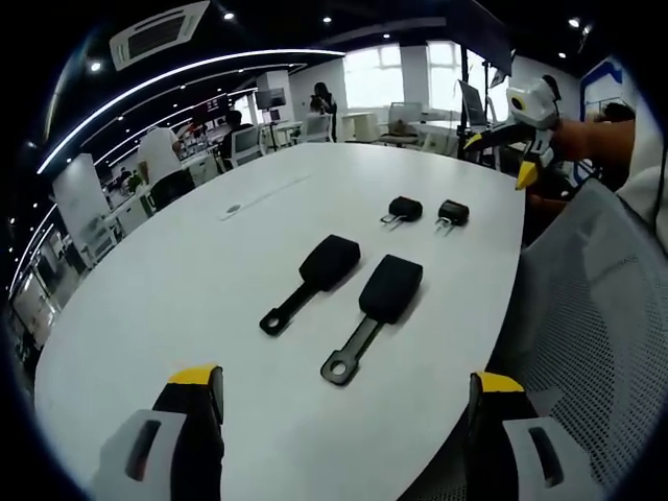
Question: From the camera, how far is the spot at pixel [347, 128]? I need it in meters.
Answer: 3.464 meters

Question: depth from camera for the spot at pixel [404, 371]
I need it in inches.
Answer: 7.2 inches

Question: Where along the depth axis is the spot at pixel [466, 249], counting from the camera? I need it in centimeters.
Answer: 29.5 centimeters

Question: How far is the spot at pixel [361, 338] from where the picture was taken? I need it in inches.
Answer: 8.3 inches

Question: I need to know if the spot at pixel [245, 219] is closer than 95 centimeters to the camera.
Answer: Yes

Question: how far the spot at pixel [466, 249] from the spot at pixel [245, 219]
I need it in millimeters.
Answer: 420 millimeters

